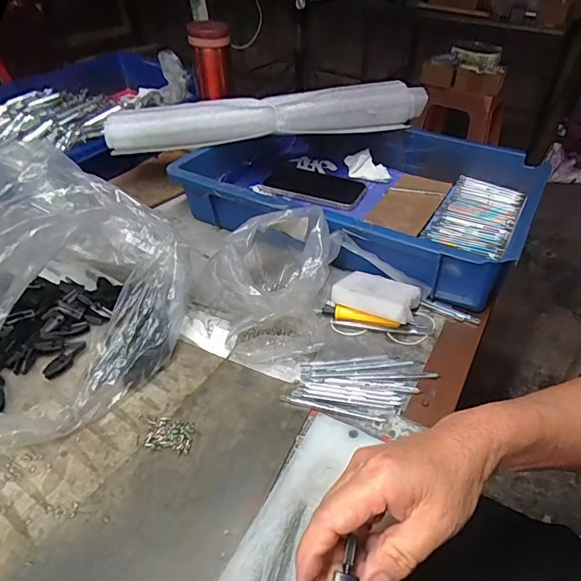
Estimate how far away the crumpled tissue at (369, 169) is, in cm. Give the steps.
Endpoints: (343, 161), (386, 168)
Physical span: about 6.9 cm
Apparent span = sqrt((386 - 343)^2 + (168 - 161)^2) = 44 px
Focal length: about 450 px
Depth = focal length * physical span / apparent span = 450 * 6.9 / 44 = 70.6 cm
